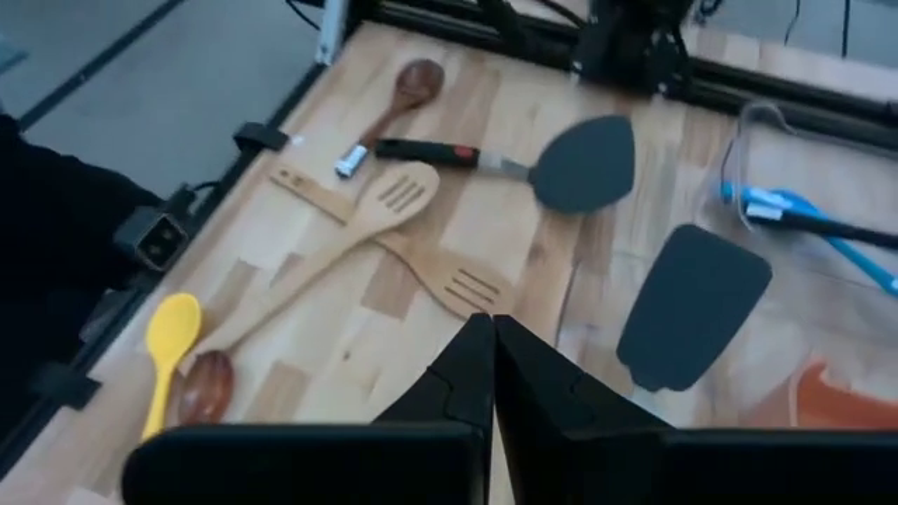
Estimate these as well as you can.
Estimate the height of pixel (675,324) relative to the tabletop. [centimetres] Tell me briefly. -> Relative to the tabletop, the height of pixel (675,324) is 8.6 cm.
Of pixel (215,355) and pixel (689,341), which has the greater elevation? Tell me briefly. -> The one that's higher is pixel (689,341).
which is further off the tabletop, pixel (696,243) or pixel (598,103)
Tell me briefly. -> The one that's higher is pixel (696,243).
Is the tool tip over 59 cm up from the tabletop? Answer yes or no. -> No.
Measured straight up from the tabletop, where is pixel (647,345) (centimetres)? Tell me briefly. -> Measured up from the tabletop, pixel (647,345) is at 7.2 cm.
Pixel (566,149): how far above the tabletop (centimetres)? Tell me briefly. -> Measured up from the tabletop, pixel (566,149) is at 2.6 cm.
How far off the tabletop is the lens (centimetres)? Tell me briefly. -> The camera is 39.6 cm above the tabletop.
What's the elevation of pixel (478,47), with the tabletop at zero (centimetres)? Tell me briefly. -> Pixel (478,47) is 0.0 cm above the tabletop.
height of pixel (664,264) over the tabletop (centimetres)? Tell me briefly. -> Relative to the tabletop, the height of pixel (664,264) is 11.0 cm.
